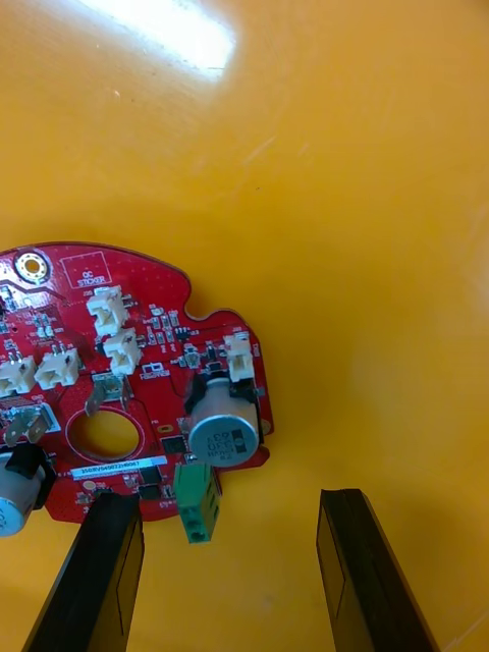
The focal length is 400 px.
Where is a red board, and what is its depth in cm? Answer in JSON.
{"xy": [158, 390], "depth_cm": 10.4}
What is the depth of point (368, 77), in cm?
9.0
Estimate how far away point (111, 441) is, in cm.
11.7
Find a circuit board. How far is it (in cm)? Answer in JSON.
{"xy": [51, 307], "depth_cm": 9.3}
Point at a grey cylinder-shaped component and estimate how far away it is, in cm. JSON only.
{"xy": [218, 429], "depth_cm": 9.0}
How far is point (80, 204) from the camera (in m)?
0.098
